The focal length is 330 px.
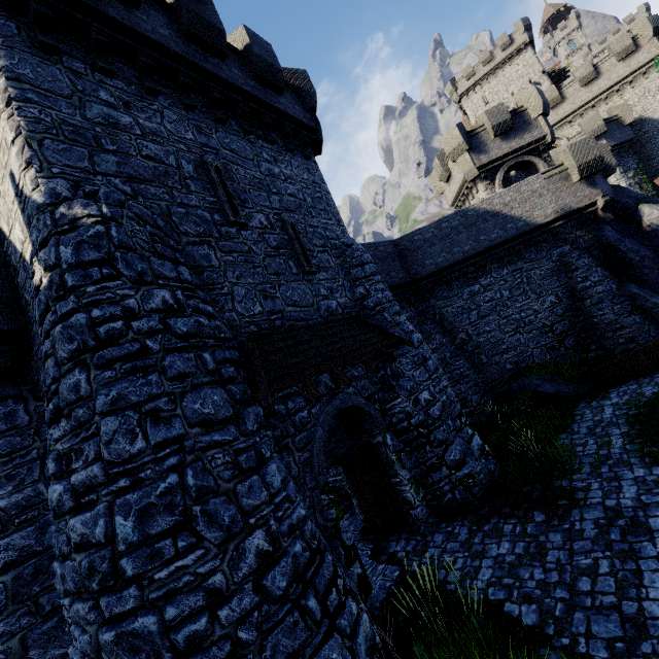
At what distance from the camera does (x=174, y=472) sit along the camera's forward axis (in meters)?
4.49

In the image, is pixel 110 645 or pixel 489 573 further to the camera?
pixel 489 573

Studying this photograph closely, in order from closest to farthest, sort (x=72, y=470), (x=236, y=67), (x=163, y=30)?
(x=72, y=470) < (x=163, y=30) < (x=236, y=67)

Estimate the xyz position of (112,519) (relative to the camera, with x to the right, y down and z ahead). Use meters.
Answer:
(-2.82, 2.47, 4.28)

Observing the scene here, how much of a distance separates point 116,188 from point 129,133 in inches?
71.5

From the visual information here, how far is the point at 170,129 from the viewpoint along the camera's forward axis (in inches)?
321

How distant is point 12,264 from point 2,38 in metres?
4.09

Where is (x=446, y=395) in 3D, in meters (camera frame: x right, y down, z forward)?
(4.08, 2.32, 11.50)

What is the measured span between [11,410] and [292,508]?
5997 mm

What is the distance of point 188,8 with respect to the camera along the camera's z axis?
9055 mm

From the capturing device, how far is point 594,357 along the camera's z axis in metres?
16.6

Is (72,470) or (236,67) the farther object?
(236,67)

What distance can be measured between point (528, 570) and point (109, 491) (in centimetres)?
769

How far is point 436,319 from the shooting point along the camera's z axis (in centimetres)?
1805

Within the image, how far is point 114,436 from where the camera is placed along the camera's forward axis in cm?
453

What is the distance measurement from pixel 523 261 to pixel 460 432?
1141cm

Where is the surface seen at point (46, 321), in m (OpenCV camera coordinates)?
(-4.60, -0.13, 5.36)

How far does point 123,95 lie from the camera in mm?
7488

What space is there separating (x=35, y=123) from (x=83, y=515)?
6.61m

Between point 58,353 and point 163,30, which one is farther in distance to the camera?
point 163,30

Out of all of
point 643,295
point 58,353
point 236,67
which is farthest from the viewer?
point 643,295

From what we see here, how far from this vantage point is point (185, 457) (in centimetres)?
466

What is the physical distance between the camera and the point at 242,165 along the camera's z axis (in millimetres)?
9750
